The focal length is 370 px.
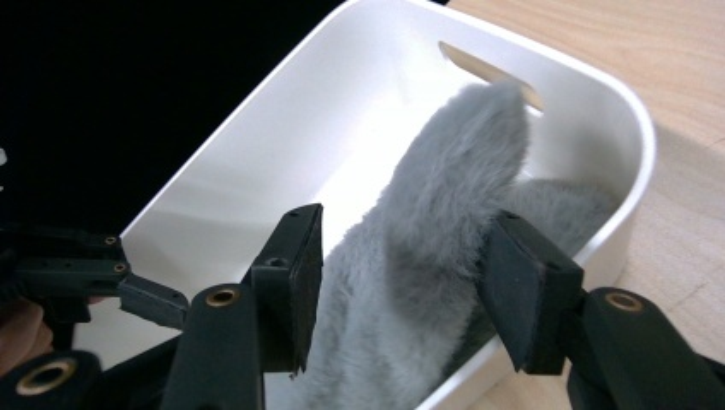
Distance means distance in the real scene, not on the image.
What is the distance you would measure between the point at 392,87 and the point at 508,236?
0.197 metres

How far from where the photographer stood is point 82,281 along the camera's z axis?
188mm

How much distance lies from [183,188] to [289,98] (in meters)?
0.092

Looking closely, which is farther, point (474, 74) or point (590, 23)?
point (590, 23)

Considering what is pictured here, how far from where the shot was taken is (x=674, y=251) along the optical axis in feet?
0.537

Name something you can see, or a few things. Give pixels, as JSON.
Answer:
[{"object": "slot handle", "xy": [488, 72]}]

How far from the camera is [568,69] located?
122 millimetres

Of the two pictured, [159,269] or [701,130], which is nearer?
[701,130]

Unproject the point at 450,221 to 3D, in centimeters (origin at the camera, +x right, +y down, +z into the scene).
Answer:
(2.3, 0.4, 9.8)

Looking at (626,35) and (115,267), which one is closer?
(115,267)

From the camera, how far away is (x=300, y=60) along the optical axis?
22.9 cm

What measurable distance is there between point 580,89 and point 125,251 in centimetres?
27.2

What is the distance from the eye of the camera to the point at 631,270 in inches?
6.66

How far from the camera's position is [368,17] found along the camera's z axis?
220 millimetres

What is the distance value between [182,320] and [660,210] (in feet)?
0.797

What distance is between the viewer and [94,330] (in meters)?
0.255

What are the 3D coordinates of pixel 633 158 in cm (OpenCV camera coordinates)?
(8.3, -1.4, 11.2)

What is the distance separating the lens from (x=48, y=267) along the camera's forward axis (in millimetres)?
186
